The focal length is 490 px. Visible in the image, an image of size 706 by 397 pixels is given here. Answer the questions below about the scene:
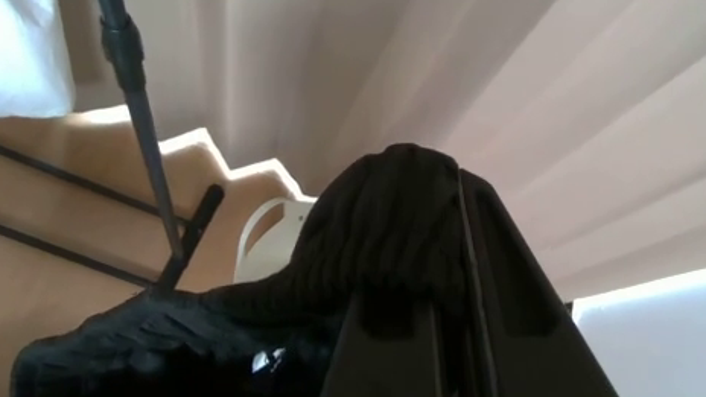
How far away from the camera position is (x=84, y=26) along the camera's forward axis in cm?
95.8

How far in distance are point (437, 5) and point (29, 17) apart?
58.3 centimetres

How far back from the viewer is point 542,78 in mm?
693

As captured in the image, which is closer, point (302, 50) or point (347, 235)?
point (347, 235)

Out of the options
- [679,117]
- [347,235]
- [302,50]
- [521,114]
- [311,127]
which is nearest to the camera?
[347,235]

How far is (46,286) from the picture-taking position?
115.3 cm

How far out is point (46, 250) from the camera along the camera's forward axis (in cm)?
117.4

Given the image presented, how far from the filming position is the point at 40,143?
1.243 metres

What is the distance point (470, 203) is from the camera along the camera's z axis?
119 millimetres

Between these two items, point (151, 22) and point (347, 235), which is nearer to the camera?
point (347, 235)

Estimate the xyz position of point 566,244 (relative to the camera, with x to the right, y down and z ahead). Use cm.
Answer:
(51.4, 11.0, 114.9)

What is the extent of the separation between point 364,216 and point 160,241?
123.7cm

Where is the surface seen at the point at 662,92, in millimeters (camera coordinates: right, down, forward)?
(419, -145, 636)

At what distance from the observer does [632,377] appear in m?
1.081

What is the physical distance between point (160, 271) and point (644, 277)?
1.164 metres

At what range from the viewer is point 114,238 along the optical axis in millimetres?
1222

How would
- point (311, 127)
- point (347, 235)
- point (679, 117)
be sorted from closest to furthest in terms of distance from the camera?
point (347, 235) < point (679, 117) < point (311, 127)

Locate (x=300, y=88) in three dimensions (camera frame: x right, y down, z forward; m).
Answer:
(-0.103, -0.221, 1.027)

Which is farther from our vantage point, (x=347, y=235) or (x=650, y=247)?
(x=650, y=247)

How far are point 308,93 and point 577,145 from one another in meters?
0.524

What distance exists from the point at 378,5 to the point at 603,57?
0.317 meters

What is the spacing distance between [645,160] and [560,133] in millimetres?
147

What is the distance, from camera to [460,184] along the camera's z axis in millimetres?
118
